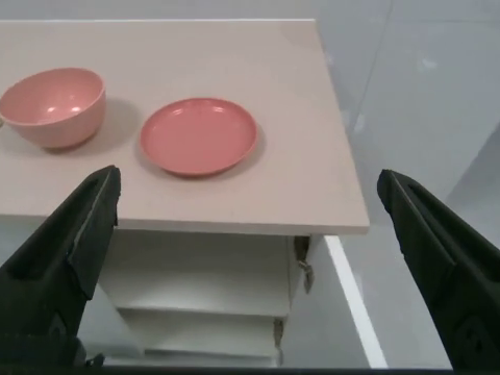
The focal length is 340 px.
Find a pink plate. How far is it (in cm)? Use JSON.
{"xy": [198, 135], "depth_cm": 52.8}
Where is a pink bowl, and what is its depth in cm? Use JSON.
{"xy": [53, 106], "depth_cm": 54.7}
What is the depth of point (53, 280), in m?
0.076
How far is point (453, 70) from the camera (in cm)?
89.0
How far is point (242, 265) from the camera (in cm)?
78.2
